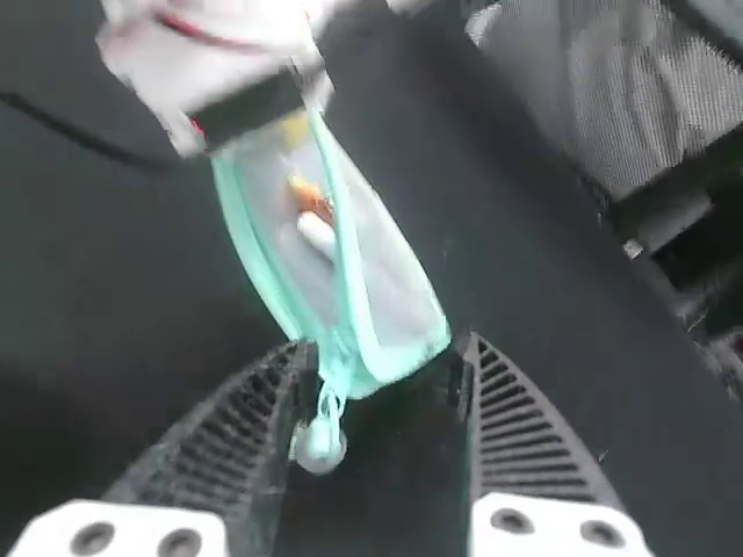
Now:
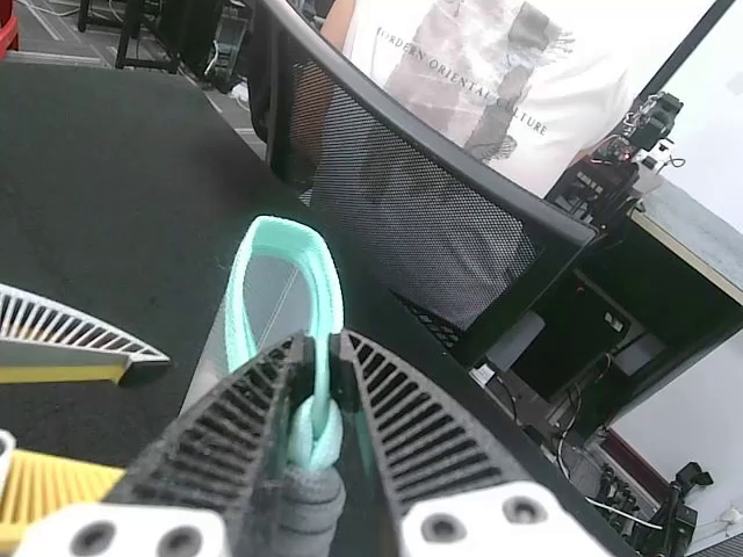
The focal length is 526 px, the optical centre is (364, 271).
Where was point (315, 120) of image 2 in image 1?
out of view
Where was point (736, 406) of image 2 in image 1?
out of view
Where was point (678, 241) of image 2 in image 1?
out of view
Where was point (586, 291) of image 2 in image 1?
out of view
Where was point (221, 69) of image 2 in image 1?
out of view
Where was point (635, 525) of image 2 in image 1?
out of view
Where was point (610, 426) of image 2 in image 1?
out of view
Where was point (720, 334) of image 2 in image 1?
out of view
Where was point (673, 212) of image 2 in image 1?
out of view
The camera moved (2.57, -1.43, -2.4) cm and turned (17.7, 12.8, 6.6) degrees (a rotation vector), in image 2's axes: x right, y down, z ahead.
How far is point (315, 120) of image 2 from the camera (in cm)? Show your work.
Match in image 1: out of view, so can't triangulate
Estimated depth ≈ 71.7 cm
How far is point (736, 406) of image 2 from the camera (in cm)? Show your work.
Match in image 1: out of view, so can't triangulate
Estimated depth ≈ 171.2 cm
